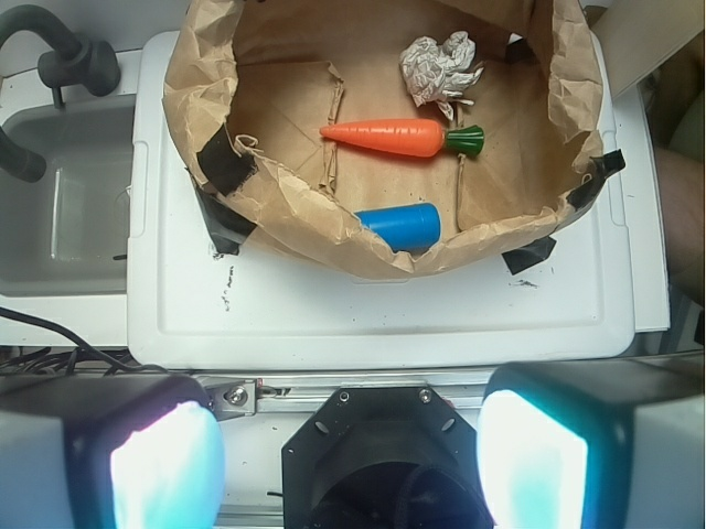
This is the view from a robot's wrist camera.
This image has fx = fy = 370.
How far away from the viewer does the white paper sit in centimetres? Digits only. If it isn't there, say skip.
25.7
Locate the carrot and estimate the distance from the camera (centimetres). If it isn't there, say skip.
(x=398, y=135), 28.1 cm
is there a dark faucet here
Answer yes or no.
Yes.
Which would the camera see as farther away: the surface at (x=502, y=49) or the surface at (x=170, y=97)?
surface at (x=502, y=49)
